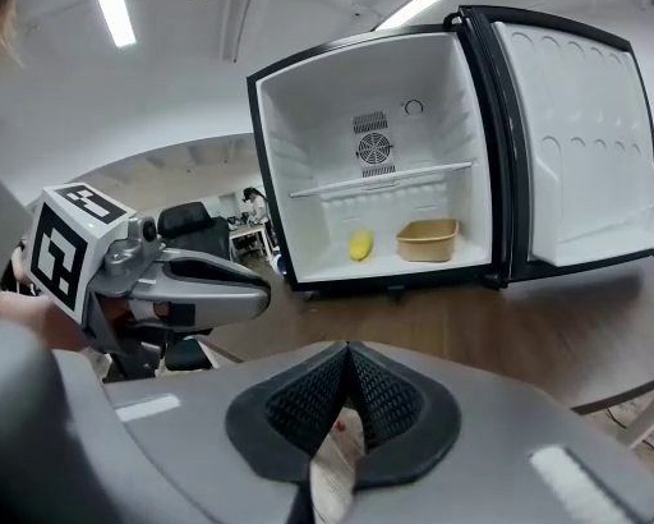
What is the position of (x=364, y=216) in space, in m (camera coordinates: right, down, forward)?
(0.106, -0.128, 0.529)

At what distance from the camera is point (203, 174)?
364.8 cm

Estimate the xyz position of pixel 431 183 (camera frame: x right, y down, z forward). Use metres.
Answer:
(0.275, -0.206, 0.439)

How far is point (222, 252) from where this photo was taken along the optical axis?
1178 millimetres

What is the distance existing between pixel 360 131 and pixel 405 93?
157 millimetres

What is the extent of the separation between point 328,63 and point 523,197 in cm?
40.2

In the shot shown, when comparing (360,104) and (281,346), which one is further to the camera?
(360,104)

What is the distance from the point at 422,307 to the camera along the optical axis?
0.30 metres

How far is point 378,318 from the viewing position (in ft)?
1.02

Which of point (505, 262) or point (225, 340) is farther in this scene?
point (225, 340)

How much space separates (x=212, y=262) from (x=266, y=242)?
335.9 cm

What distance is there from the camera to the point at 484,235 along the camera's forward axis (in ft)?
0.91

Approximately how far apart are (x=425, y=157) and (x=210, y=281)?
0.53 meters

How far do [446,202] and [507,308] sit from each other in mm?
325

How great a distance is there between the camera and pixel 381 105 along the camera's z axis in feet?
1.31

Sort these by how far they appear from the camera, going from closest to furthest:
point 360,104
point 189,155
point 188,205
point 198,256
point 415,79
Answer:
point 198,256, point 415,79, point 360,104, point 188,205, point 189,155

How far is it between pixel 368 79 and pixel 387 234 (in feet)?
1.30

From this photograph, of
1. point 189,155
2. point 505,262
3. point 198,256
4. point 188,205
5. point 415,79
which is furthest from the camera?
point 189,155

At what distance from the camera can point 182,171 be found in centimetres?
341.9

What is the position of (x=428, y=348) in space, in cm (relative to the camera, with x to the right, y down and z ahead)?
(12.9, 11.6, 22.4)

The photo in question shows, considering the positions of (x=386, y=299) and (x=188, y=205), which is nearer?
(x=386, y=299)

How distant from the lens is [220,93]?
198.5cm

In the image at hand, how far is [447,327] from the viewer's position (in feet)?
0.80
